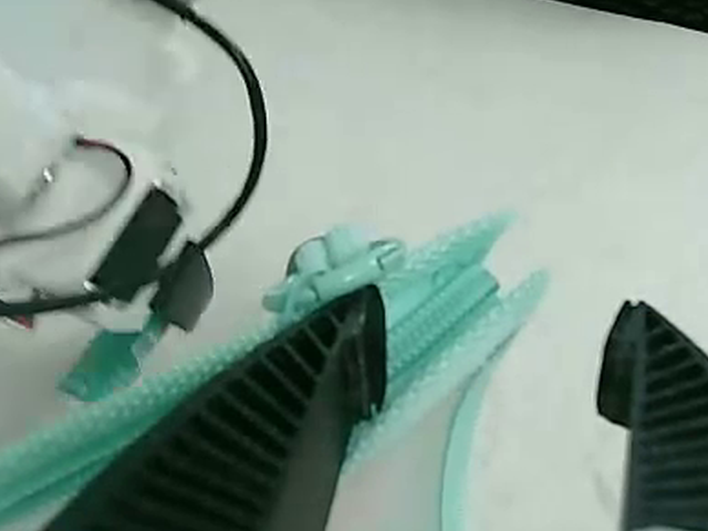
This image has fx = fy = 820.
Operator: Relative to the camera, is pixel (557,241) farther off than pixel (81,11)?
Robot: No
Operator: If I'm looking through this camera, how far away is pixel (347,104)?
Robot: ~32.8 centimeters
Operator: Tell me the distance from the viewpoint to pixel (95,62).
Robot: ~34.3 centimeters
